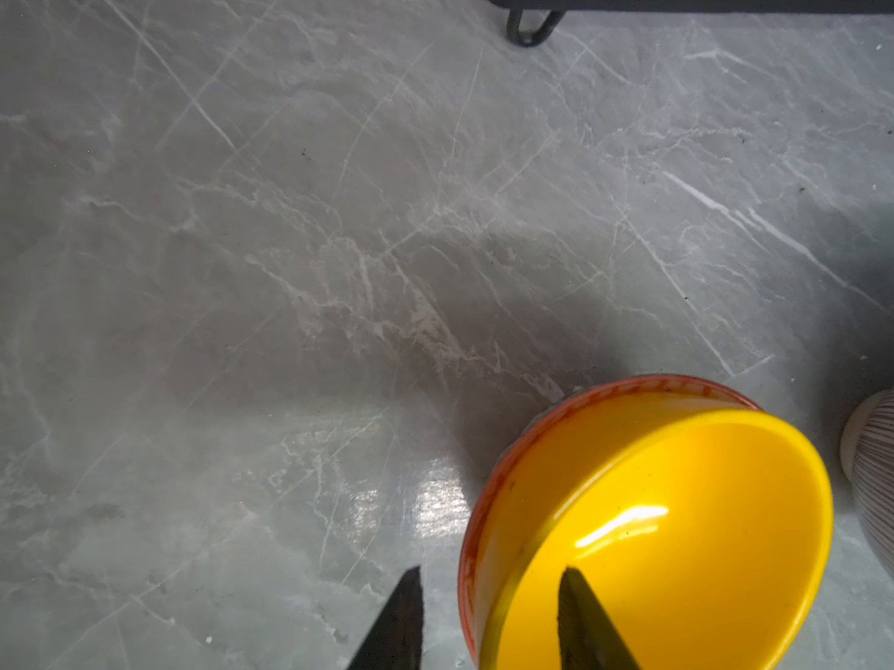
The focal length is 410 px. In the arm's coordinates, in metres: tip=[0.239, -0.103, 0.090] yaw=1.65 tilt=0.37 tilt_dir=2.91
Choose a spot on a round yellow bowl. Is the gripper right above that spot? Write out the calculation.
Round yellow bowl: pixel (683, 540)
Where the gripper would land: (489, 587)
Gap right in the image ≈ 0.074 m
Gap up in the image ≈ -0.016 m (as if seen from straight overhead; perspective puts the point's pixel above the landing spot)
Image right, in the arm's axes = (cos(yaw), sin(yaw)) = (cos(1.65), sin(1.65)) = (-0.079, 0.997)
Image up, in the arm's axes = (-sin(yaw), cos(yaw)) = (-0.997, -0.079)
Move = gap right · image right + gap up · image up = 0.074 · (-0.079, 0.997) + (-0.016) · (-0.997, -0.079) = (0.010, 0.075) m
New position = tip + move = (0.239, -0.103) + (0.010, 0.075) = (0.249, -0.028) m
Distance to move = √(0.010² + 0.075²) = 0.076 m
Lined up (within 0.02 m)? 0.076 ≥ 0.02, so no
